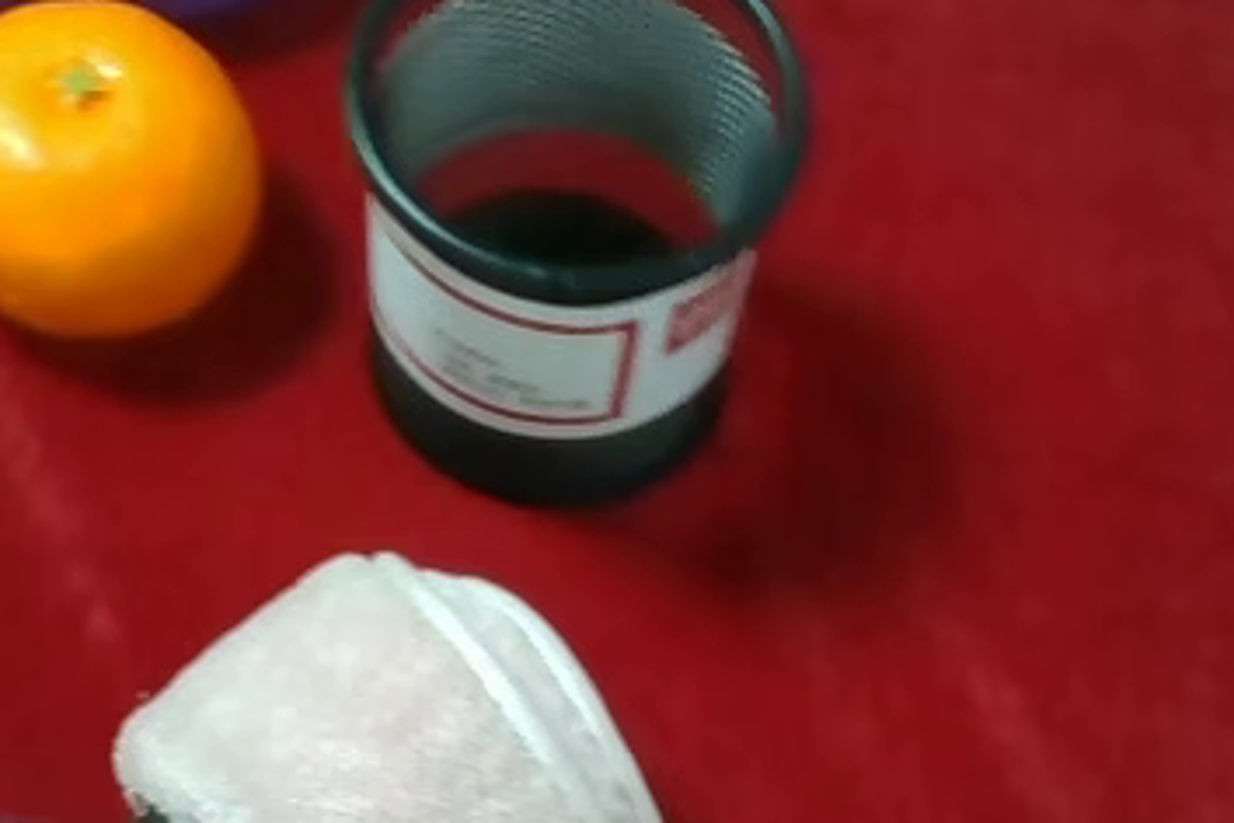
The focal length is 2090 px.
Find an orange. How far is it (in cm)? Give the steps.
Pixel: (81, 176)
Endpoints: (81, 1), (81, 336)
Size in pixels = 336 - 1 = 335 px
True size ~ 7.2 cm
Depth = focal length * true size / size in pixels = 2090 * 7.2 / 335 = 44.9 cm
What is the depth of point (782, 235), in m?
0.504
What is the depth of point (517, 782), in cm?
35.1
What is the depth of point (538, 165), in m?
0.468
